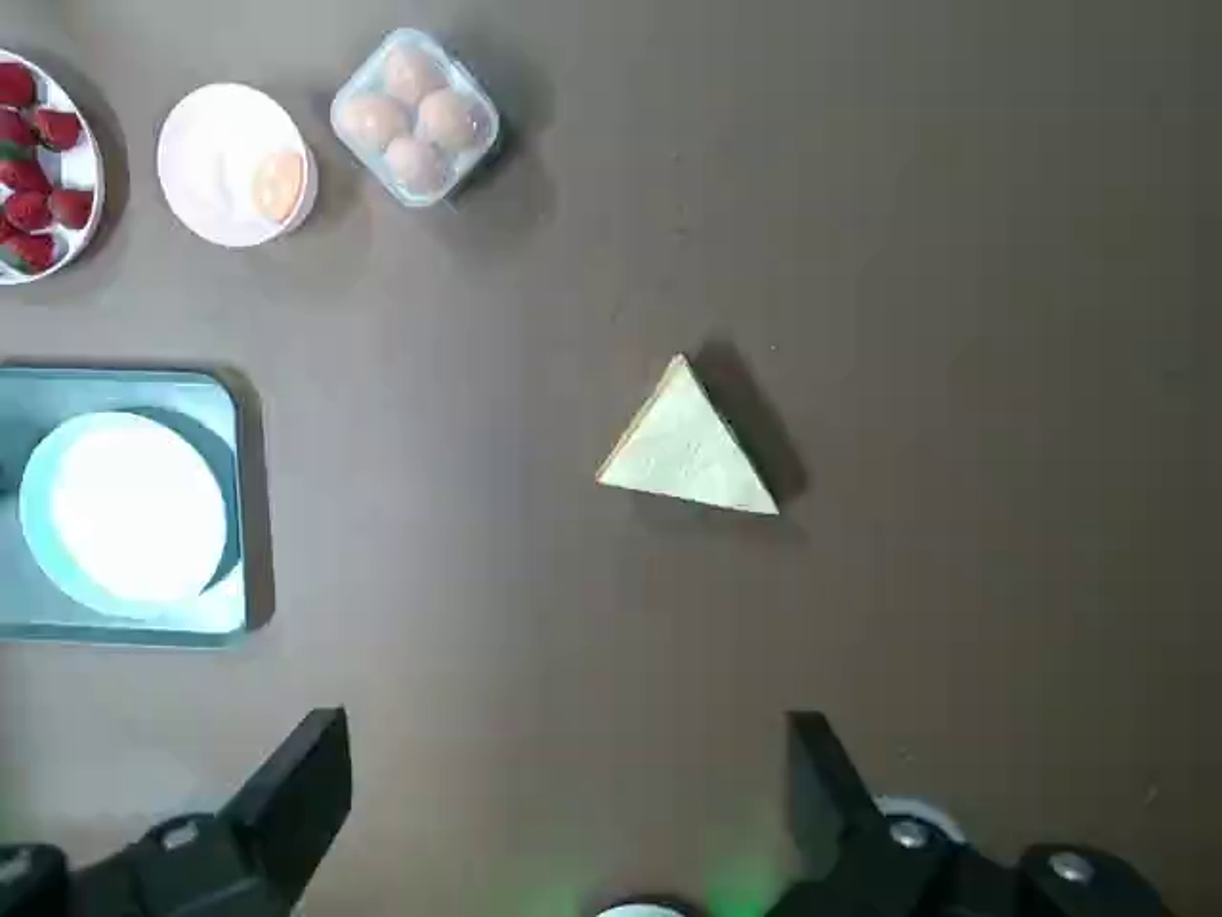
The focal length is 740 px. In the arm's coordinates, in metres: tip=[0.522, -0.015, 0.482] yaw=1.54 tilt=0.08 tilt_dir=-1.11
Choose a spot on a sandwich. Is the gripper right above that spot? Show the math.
Sandwich: at (682, 447)
Going straight down, the gripper lands at: (641, 447)
Error right in the picture ≈ 0.032 m
Error up in the picture ≈ 0.000 m
Picture right, in the arm's axes = (cos(yaw), sin(yaw)) = (cos(1.54), sin(1.54)) = (0.031, 1.000)
Picture up, in the arm's axes = (-sin(yaw), cos(yaw)) = (-1.000, 0.031)
Move = error right · picture right + error up · picture up = 0.032 · (0.031, 1.000) + 0.000 · (-1.000, 0.031) = (0.001, 0.032) m
New position = tip + move = (0.522, -0.015) + (0.001, 0.032) = (0.523, 0.017) m
Length of the move = √(0.001² + 0.032²) = 0.032 m
Lined up (within 0.02 m)? 0.032 ≥ 0.02, so no
